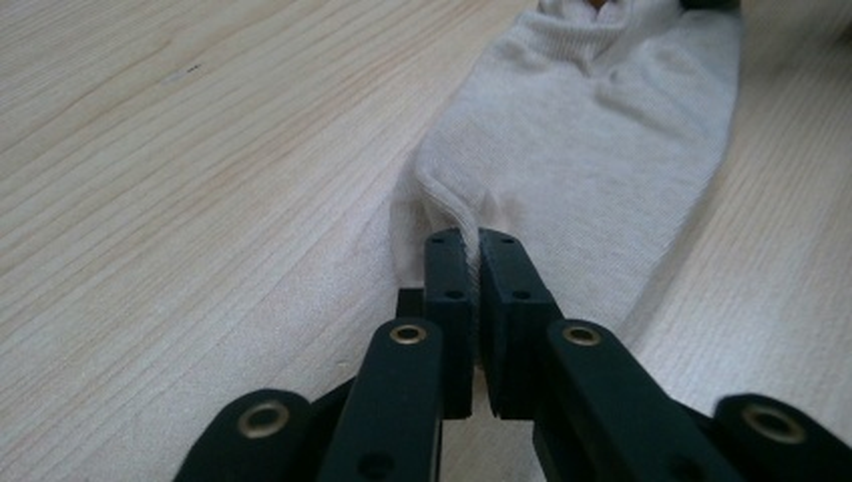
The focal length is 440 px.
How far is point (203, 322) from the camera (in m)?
0.13
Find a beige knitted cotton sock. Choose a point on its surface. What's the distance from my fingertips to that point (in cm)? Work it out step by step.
Where the fingertips would meet: at (463, 270), depth ≈ 11.4 cm
Beige knitted cotton sock: at (569, 155), depth ≈ 14.1 cm
Forward = object depth − fingertip depth = 14.1 − 11.4 = 2.7 cm
Right of the fingertips ≈ 3.7 cm
Down from the fingertips ≈ -3.5 cm
Total distance = √(forward² + right² + down²) = √(2.7² + 3.7² + (-3.5)²) = 5.8 cm
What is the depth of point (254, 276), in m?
0.13
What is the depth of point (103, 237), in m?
0.14
